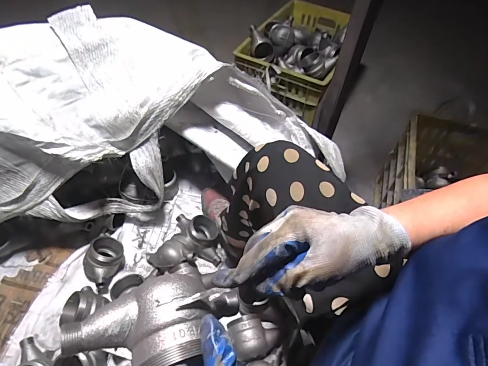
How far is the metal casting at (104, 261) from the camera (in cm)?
77.5
